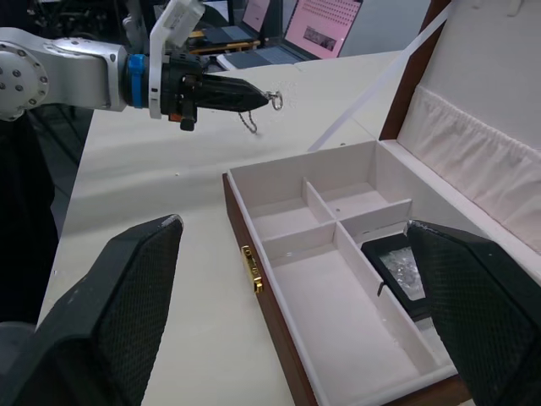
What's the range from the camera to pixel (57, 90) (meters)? Maybe 0.294 m.
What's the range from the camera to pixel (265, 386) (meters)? Maybe 0.214 m.
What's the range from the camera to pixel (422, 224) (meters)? Maybe 0.094 m.
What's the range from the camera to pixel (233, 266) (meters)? Maybe 0.291 m.
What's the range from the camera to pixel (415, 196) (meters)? Maybe 0.297 m.
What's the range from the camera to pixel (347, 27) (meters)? Maybe 0.995 m.
